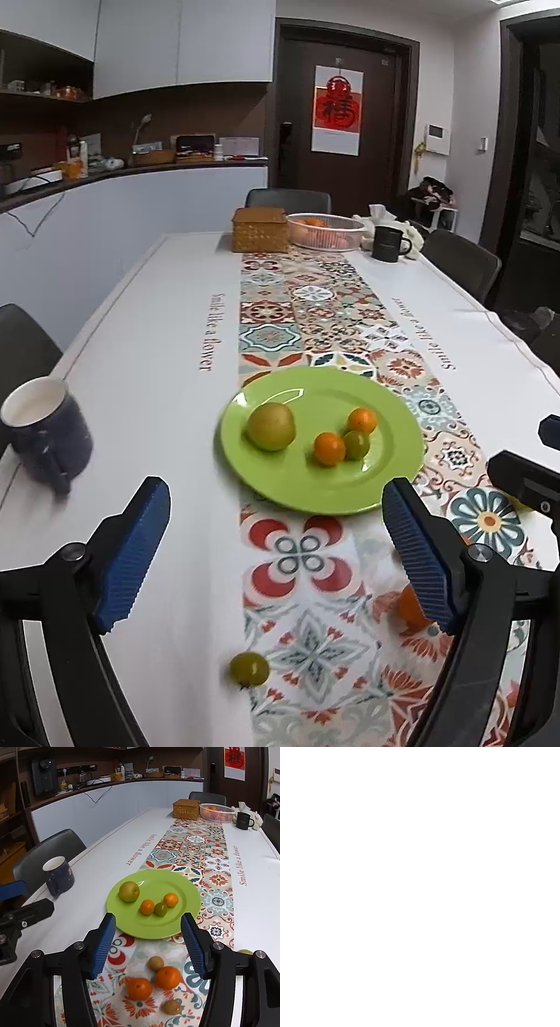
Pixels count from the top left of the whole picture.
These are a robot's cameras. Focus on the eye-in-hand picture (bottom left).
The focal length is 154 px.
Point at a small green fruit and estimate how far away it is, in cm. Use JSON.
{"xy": [161, 909], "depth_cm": 31.7}
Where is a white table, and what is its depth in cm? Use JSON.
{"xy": [270, 903], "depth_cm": 32.3}
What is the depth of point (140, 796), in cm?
195.2
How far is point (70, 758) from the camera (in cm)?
115.1
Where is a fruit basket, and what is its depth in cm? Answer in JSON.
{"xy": [217, 812], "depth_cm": 81.6}
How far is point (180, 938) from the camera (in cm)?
28.3
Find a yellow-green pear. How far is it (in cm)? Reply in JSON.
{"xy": [129, 891], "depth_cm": 34.3}
